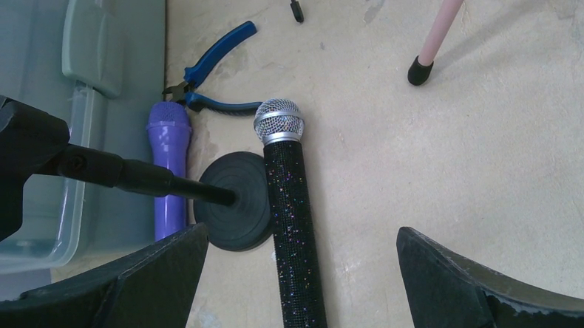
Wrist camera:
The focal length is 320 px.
From the camera's view, a person staring at the purple plastic microphone @ (168, 127) hears 'look at the black-silver microphone @ (279, 125)'. Which way do they turn, left or right?
Right
Were the purple plastic microphone @ (168, 127) and the black-silver microphone @ (279, 125) swapped, would the camera then see the black-silver microphone @ (279, 125) to the right or left of the purple plastic microphone @ (168, 127)?
Left
